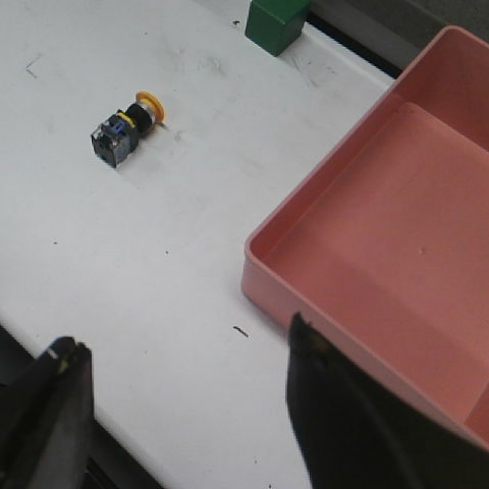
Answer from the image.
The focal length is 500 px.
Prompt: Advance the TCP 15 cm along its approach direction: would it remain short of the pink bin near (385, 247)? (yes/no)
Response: yes

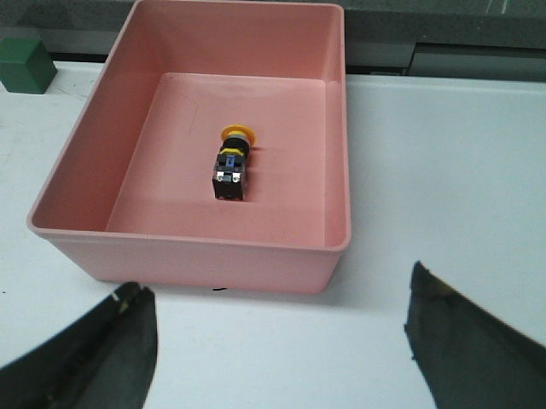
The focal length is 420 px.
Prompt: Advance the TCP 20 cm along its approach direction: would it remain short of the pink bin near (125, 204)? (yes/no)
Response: yes

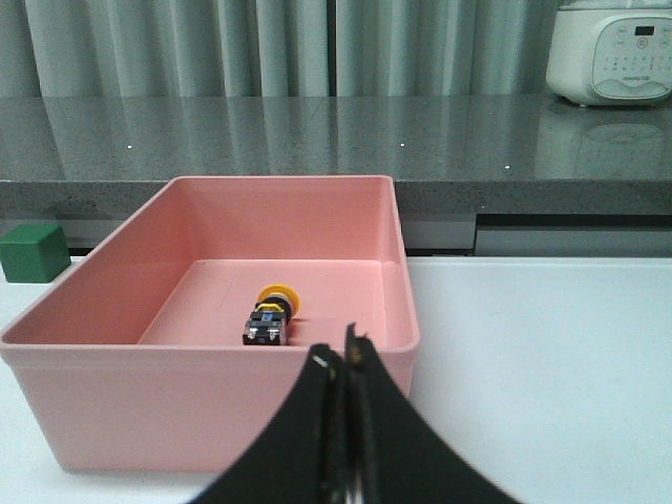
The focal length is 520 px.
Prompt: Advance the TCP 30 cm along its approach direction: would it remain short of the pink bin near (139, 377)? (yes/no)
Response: no

